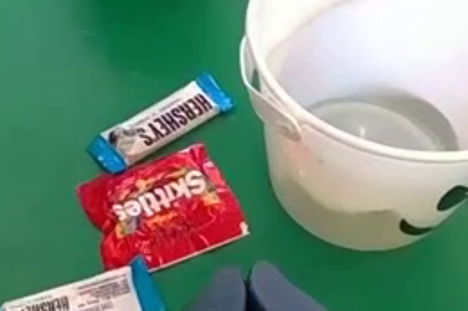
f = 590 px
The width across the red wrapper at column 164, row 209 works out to 77 mm.
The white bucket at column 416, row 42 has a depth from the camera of 337 mm.
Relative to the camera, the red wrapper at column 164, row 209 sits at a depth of 336 mm.
